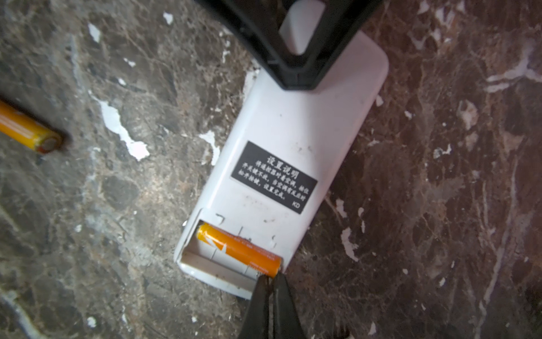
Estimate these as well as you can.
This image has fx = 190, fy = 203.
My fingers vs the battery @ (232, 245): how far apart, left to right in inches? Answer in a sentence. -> Measured sideways from the fingers, the position of the battery @ (232, 245) is 0.6 inches to the left.
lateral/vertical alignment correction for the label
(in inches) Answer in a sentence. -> Aiming the tool tip at the label without moving forward requires 0.1 inches to the left and 2.0 inches up.
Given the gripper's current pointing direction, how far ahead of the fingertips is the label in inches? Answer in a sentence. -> Ignoring sideways offset, the label is ahead of the fingertips along the gripper's axis by 0.6 inches.
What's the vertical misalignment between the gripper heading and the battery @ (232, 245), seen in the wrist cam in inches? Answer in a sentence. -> From the hand camera's perspective, the battery @ (232, 245) is offset from the gripper centerline by 0.8 inches up.
